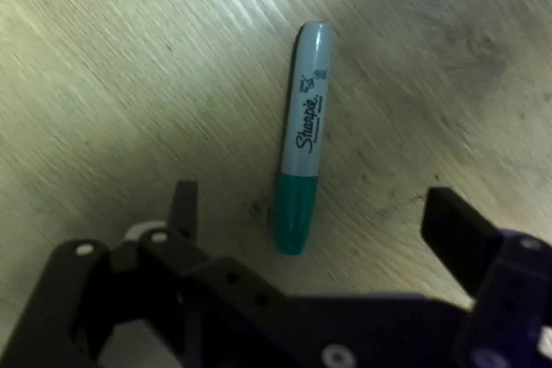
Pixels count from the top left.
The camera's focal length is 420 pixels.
(1) Any idea how wide the marker at (x=302, y=137) is?
a) 2.2 cm
b) 4.0 cm
Solution: a
(2) How much distance separates the camera from the marker at (x=302, y=137)?
a) 23.7 cm
b) 11.2 cm
Solution: a
(3) Length of the marker at (x=302, y=137)?
a) 13.4 cm
b) 22.7 cm
c) 65.6 cm
d) 38.6 cm
Solution: a
